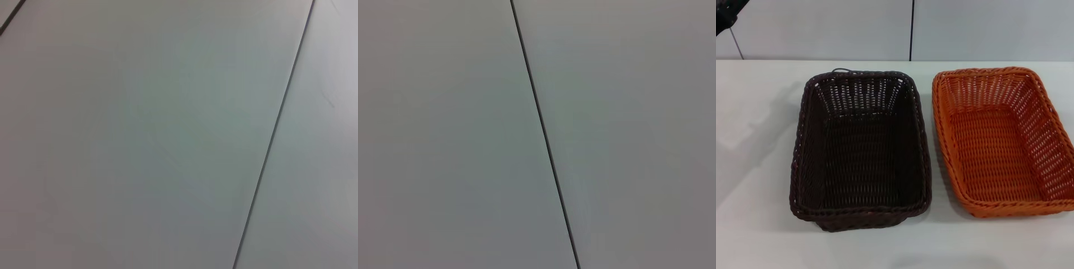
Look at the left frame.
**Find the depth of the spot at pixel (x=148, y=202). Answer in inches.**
14.6 in

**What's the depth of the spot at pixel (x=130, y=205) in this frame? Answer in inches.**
14.2 in

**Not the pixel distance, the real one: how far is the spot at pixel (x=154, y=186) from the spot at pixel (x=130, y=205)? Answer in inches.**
1.3 in

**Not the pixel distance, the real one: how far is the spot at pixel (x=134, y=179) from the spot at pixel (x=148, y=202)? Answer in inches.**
1.1 in

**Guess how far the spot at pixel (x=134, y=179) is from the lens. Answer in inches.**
14.6 in

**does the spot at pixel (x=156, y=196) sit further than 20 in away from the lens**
no

